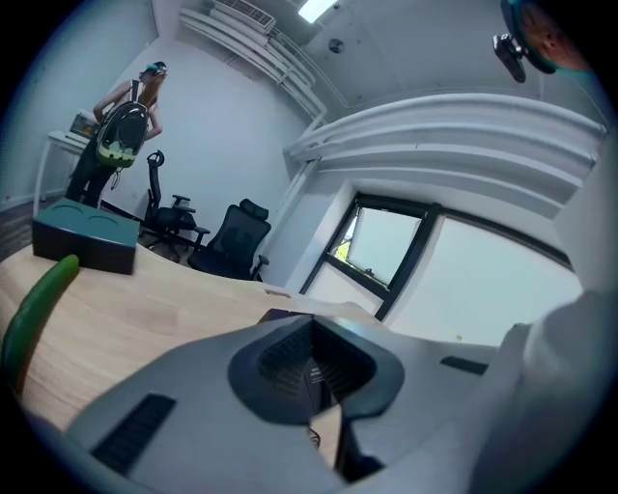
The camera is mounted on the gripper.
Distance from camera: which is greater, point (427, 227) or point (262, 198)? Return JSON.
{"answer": "point (262, 198)"}
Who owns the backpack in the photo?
I can't tell from the photo who owns it.
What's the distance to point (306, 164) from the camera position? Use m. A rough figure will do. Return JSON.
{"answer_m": 1.8}
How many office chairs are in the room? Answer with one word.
Two
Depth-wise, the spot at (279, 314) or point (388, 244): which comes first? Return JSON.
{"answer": "spot at (279, 314)"}
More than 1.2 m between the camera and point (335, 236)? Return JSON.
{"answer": true}
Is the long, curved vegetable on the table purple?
No, it's green.
